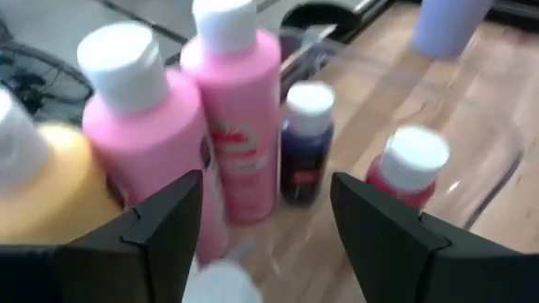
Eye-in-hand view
**Question:** Relative to the gripper's current aim, how far over and up or down is the yellow-orange bottle at <14, 182>?
(1) 8.0 cm to the right, then 1.1 cm up (2) 8.0 cm to the left, then 1.1 cm up
**Answer:** 2

